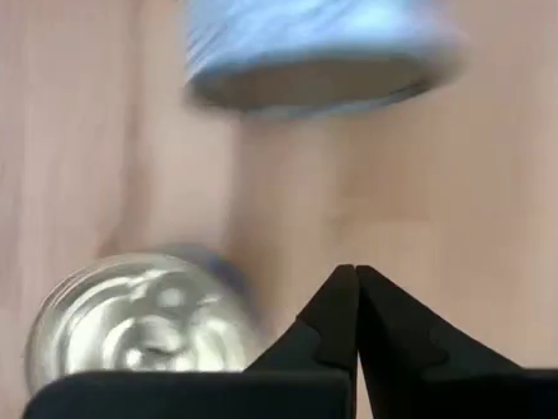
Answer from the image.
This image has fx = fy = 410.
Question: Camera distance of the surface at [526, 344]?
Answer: 0.183 m.

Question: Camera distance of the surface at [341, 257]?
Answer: 0.186 m.

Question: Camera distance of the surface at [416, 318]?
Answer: 0.071 m.

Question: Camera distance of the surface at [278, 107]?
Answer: 0.181 m.

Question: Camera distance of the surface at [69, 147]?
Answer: 0.191 m.

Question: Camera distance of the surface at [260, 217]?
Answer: 0.187 m.

